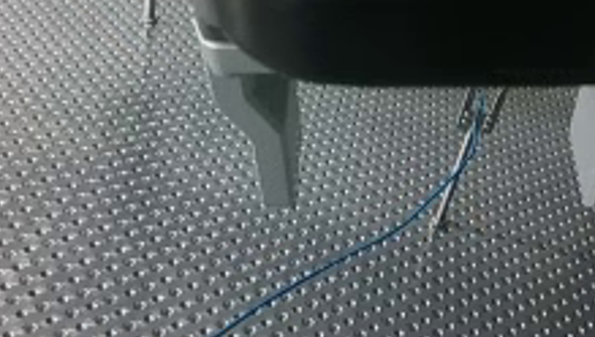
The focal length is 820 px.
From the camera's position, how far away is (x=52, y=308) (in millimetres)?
586

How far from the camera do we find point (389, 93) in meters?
0.915

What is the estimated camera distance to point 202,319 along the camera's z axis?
1.974 feet

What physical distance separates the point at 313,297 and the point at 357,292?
36 mm

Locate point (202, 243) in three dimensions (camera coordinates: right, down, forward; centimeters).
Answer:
(-7.5, 5.9, 66.5)

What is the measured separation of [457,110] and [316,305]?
371 millimetres

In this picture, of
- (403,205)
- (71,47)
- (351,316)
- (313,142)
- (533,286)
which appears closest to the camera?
(351,316)

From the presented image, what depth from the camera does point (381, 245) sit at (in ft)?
2.300

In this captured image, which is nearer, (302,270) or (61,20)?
(302,270)

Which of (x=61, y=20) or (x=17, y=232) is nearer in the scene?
(x=17, y=232)

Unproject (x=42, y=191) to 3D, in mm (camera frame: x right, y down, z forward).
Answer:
(-202, 18, 681)

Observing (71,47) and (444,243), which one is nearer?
(444,243)

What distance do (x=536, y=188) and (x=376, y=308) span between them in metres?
0.268

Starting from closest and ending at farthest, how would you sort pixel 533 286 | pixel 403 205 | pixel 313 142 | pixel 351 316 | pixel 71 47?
pixel 351 316
pixel 533 286
pixel 403 205
pixel 313 142
pixel 71 47

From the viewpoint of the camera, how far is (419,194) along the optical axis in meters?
0.772

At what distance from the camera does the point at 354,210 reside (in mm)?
736

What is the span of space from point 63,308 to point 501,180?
439 millimetres

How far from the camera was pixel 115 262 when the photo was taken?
2.072 ft

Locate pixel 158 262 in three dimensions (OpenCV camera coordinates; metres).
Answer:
(-0.104, 0.071, 0.639)

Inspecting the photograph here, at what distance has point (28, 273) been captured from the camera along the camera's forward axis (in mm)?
608

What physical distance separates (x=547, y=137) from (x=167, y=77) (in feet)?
1.377

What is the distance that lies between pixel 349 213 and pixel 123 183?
19.3cm

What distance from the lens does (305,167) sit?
77.4cm
